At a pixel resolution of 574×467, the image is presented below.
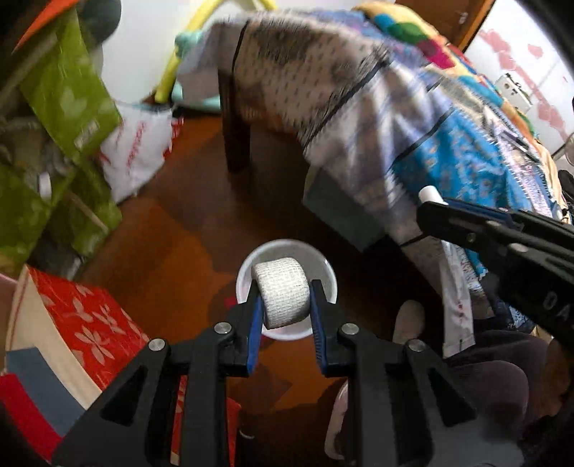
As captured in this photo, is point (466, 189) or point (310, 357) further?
point (310, 357)

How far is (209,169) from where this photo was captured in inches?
25.75

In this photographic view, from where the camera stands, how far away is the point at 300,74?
24.3 centimetres

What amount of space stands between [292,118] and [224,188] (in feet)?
1.32

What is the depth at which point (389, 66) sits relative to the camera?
0.19 m

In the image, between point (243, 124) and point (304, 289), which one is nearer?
point (304, 289)

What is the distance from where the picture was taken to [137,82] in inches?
21.75

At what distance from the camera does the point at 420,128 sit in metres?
0.23

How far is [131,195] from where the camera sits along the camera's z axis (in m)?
0.58

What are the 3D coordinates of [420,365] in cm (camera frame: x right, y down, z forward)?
(4.2, 4.2, 5.0)

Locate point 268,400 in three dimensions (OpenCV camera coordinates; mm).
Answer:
(-49, 436, 450)

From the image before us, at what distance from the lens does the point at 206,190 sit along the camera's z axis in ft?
2.05

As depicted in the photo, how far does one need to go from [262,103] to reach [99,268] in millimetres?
644

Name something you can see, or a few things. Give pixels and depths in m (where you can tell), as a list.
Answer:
- white bandage roll [282, 294]: 0.093 m
- red floral box [89, 324]
- small white bin [248, 272]
- dark leg [235, 125]: 0.454 m
- shoe [406, 319]: 0.534 m
- white plastic bag [139, 147]: 0.507 m

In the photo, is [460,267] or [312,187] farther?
[312,187]

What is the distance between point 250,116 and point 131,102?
2.269 ft

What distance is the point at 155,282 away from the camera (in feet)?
1.67

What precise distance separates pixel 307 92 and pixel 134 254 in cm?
59.6
